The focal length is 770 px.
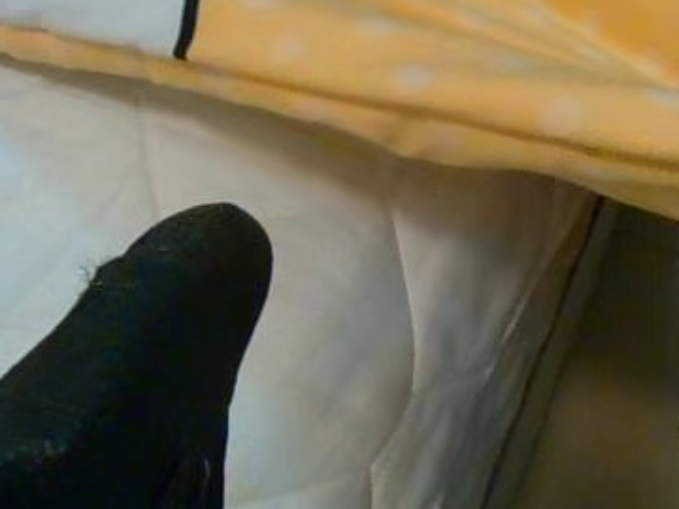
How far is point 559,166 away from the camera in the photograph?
20.6 centimetres

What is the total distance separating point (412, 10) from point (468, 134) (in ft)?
0.226

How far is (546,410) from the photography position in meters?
0.852

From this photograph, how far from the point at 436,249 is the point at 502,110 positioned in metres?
0.136

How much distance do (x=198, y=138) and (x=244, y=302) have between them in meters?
0.250

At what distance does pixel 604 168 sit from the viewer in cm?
19.8

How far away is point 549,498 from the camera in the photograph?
0.829 m

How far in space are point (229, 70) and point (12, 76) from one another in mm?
147

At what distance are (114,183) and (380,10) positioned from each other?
140 millimetres

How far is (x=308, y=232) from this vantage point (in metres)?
0.321

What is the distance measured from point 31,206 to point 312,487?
162 millimetres

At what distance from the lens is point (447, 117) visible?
0.221 metres

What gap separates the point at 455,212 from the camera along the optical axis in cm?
34.2

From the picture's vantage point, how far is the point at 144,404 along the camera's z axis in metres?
0.070

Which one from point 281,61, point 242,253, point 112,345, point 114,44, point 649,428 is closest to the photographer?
point 112,345

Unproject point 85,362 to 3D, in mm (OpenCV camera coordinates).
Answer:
(-21, 9, 70)

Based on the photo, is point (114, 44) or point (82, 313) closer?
point (82, 313)

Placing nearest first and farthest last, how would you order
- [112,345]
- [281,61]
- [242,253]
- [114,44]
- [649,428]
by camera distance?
1. [112,345]
2. [242,253]
3. [281,61]
4. [114,44]
5. [649,428]

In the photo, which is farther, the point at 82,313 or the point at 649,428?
the point at 649,428

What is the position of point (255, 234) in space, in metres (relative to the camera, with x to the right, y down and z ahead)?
(-0.011, -0.003, 0.103)

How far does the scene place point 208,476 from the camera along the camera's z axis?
0.279ft

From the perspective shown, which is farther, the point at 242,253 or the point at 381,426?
the point at 381,426

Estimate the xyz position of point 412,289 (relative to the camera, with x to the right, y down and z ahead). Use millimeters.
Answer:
(32, 15, 331)
